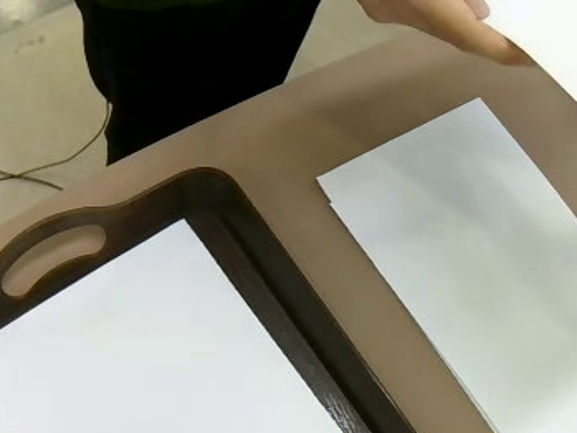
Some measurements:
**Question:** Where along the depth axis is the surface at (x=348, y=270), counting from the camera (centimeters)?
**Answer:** 46.3cm

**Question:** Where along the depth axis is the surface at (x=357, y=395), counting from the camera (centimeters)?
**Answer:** 41.1cm

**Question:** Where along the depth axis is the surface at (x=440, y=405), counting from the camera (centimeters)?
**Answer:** 43.0cm

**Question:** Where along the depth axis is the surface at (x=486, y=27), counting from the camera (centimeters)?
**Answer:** 31.1cm

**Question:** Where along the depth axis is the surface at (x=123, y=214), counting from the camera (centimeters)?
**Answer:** 42.4cm

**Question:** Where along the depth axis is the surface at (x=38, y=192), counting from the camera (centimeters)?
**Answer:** 136.8cm

